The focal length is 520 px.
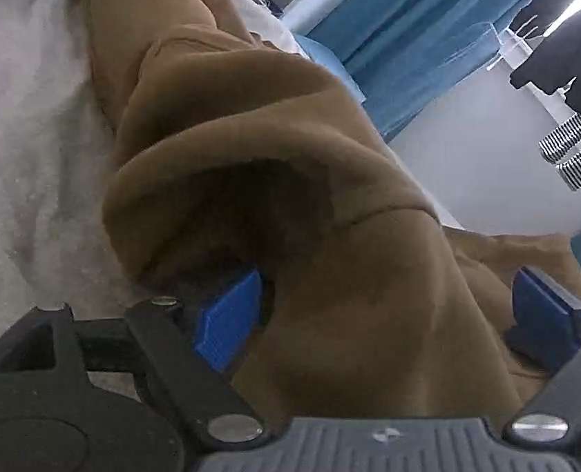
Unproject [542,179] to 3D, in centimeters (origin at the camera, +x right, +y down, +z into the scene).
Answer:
(127.7, -26.5, 239.7)

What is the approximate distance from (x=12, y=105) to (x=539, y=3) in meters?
1.984

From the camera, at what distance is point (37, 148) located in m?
0.288

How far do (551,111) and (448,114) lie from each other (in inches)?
20.54

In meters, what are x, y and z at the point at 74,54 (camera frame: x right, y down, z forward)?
(-0.184, -0.139, 0.381)

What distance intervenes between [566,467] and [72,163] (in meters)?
0.301

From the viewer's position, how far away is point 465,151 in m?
2.426

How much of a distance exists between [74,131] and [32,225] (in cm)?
8.6

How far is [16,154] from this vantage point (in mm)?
275

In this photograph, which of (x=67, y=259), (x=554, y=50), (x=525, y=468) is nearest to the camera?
(x=525, y=468)

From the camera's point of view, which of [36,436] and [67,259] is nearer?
[36,436]

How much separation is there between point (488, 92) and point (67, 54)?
2290 mm

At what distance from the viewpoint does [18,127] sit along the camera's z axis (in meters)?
0.289

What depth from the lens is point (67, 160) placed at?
0.961ft

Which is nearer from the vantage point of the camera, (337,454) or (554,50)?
(337,454)

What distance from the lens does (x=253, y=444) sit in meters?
0.065

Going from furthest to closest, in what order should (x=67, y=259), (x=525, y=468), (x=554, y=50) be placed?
(x=554, y=50) > (x=67, y=259) > (x=525, y=468)

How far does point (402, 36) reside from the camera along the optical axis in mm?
2197

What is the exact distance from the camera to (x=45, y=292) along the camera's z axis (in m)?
0.233

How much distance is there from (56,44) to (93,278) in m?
0.219

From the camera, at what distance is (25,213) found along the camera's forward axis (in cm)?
25.1

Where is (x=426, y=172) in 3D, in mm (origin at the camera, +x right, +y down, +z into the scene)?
(681, -314, 2515)

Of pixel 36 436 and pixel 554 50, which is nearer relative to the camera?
pixel 36 436
